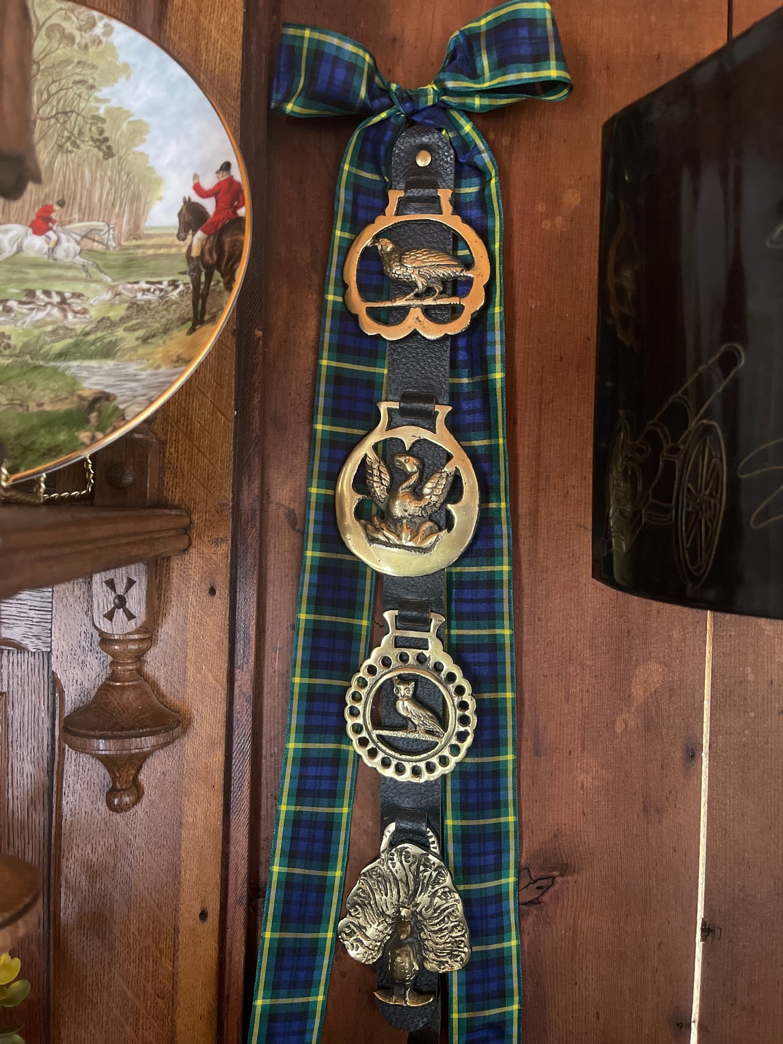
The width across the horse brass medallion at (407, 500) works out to 7 cm.
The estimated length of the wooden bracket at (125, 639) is 19 cm.
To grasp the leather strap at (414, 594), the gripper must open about 4 cm.
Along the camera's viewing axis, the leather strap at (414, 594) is 61 cm out.
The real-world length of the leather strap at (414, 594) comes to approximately 48 cm.
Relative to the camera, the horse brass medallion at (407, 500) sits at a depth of 60 cm.
